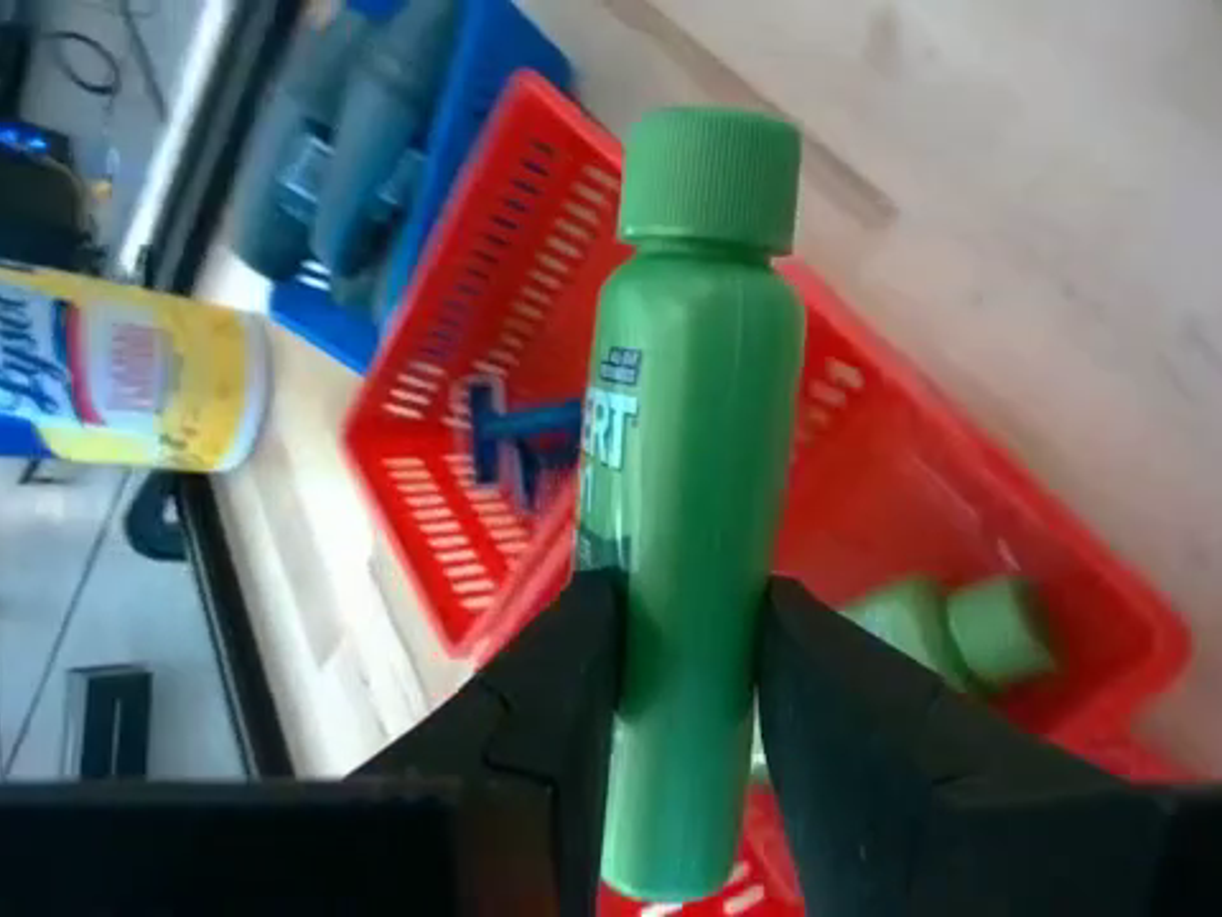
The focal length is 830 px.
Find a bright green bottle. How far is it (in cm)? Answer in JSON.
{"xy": [698, 317], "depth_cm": 9.0}
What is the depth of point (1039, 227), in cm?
21.8
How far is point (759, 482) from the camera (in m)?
0.095
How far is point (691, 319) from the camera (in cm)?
9.0
